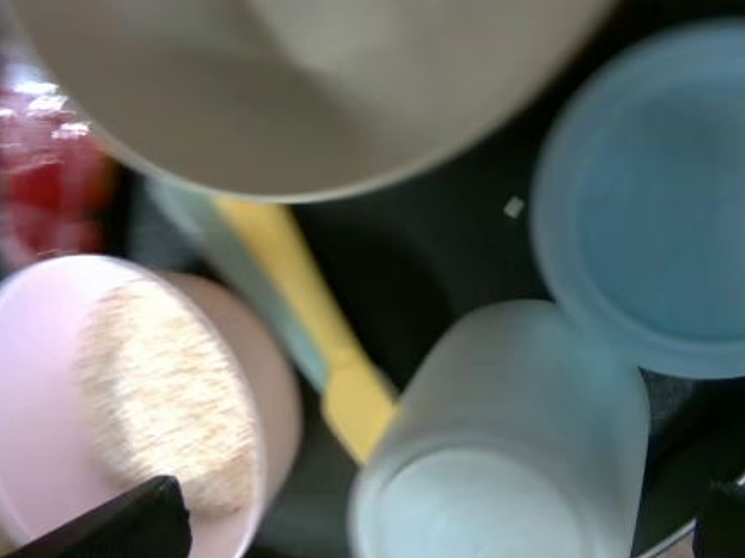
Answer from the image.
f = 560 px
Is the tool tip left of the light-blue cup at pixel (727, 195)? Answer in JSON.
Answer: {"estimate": true}
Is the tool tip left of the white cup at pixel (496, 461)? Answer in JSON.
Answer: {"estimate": true}
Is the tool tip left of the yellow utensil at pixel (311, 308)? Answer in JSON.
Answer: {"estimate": false}
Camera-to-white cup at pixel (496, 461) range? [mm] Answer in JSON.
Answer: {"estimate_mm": 104}
